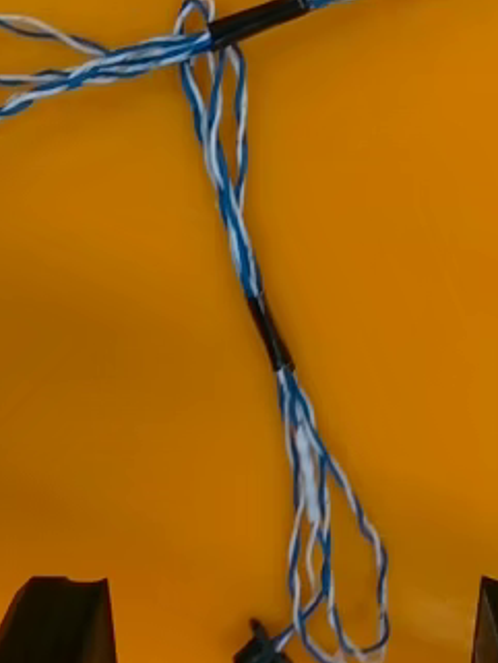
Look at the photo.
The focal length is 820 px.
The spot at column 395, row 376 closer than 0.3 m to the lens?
yes

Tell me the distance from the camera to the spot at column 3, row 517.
~0.201 m

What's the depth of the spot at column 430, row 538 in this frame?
~0.194 m

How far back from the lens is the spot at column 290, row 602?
~0.202 m

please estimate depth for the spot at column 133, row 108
~0.170 m

